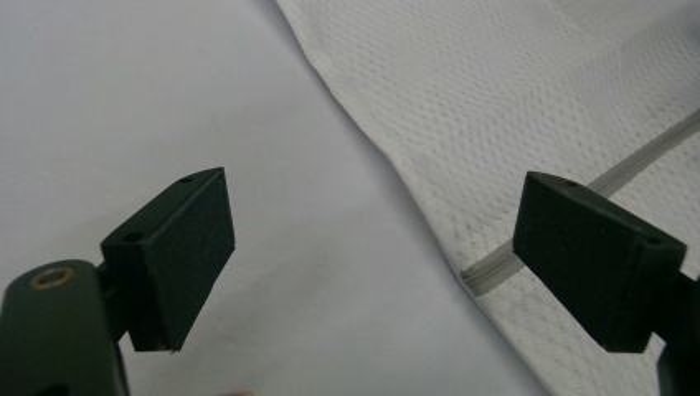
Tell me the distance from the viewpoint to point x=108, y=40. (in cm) Depth: 17.8 cm.
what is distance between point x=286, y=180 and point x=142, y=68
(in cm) It comes to 9.3 cm.
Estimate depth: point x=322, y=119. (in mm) I'd say 182 mm.
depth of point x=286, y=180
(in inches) About 6.4 in.
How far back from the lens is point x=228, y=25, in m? 0.197 m.
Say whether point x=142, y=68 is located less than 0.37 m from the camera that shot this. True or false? true
